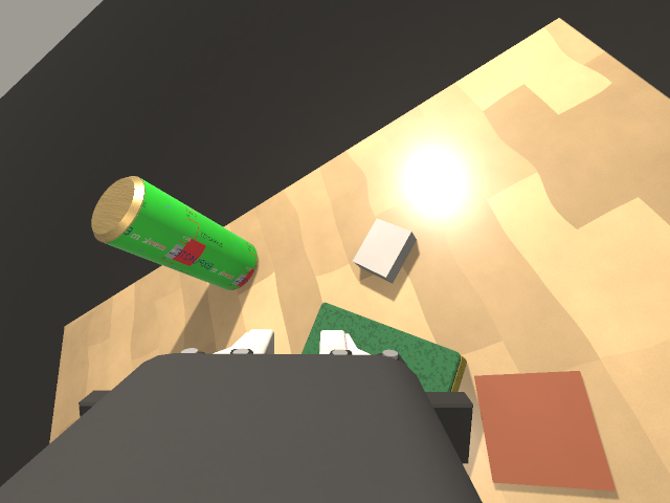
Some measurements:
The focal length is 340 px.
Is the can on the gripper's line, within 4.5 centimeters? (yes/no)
no
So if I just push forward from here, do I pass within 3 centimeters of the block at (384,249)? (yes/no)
no
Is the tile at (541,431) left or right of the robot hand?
right
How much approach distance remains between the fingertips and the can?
about 13.7 centimeters
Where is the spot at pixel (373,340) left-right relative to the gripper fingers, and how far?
4.1 centimeters to the right
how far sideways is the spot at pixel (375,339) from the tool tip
4.3 centimeters to the right
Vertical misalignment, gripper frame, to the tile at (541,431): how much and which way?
7.7 centimeters down
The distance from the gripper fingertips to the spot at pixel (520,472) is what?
about 16.2 centimeters
